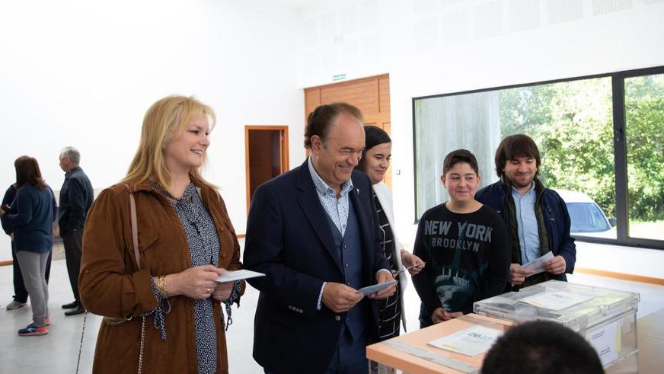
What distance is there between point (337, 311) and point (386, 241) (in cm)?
62

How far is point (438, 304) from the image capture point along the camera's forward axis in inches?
101

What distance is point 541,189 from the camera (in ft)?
9.42

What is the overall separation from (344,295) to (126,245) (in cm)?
72

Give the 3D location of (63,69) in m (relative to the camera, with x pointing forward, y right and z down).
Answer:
(9.01, -4.43, -1.94)

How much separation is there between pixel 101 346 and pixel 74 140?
829cm

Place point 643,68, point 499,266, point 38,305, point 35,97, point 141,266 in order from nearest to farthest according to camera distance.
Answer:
point 141,266, point 499,266, point 38,305, point 643,68, point 35,97

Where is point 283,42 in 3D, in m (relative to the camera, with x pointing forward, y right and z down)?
(11.59, -1.03, -3.07)

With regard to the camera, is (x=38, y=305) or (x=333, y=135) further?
(x=38, y=305)

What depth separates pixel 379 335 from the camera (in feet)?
6.83

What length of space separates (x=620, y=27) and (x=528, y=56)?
48.7 inches

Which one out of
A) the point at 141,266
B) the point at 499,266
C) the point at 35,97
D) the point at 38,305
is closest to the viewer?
the point at 141,266

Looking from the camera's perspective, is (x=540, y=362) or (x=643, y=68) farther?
(x=643, y=68)

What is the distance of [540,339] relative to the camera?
2.64 ft

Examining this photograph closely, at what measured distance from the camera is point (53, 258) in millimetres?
9111

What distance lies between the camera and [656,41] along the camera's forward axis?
6357 mm

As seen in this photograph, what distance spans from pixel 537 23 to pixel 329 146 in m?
6.50

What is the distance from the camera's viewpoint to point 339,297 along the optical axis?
1.80 metres

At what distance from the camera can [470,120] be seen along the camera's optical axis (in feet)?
28.2

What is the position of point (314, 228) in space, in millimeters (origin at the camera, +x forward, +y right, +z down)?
(1934, -63, 146)

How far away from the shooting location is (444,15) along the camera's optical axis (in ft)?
28.3

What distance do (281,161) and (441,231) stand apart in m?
9.32

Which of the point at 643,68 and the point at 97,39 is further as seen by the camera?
the point at 97,39
